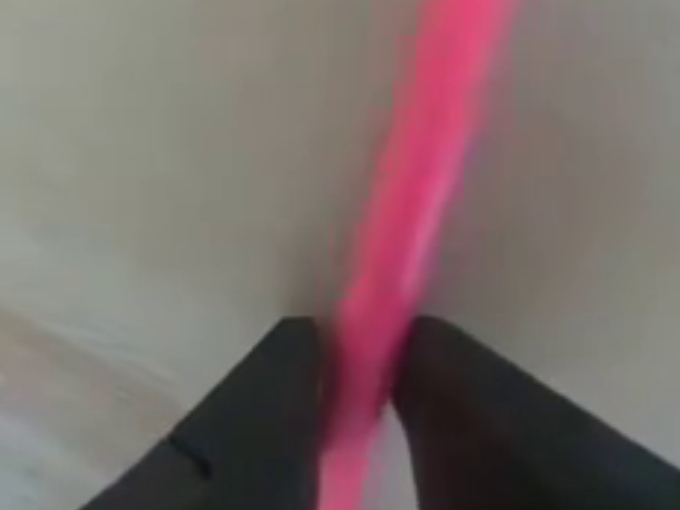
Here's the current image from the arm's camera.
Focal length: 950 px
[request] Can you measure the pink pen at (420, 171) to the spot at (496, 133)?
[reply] 0.8 cm
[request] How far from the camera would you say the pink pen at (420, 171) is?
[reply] 9.6 cm
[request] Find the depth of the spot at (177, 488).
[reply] 6.8 cm
